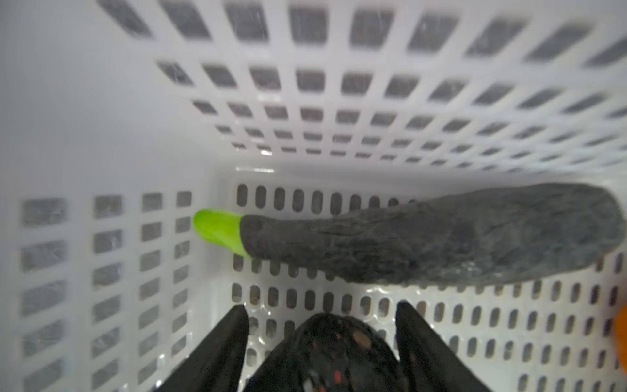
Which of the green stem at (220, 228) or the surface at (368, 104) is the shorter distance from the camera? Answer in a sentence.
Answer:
Of the green stem at (220, 228) and the surface at (368, 104), the camera is closer to the surface at (368, 104).
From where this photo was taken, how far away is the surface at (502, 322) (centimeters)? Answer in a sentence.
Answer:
Along the camera's viewing axis, the surface at (502, 322) is 11.1 cm out.
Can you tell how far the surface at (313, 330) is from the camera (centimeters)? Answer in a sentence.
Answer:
From the lens, the surface at (313, 330) is about 8.3 cm away.
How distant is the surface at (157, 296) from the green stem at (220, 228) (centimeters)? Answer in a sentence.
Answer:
The vector from the green stem at (220, 228) to the surface at (157, 296) has a length of 3.7 cm.
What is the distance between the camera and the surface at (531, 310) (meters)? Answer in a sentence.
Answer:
The camera is separated from the surface at (531, 310) by 0.110 m.
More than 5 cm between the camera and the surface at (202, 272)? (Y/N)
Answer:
Y
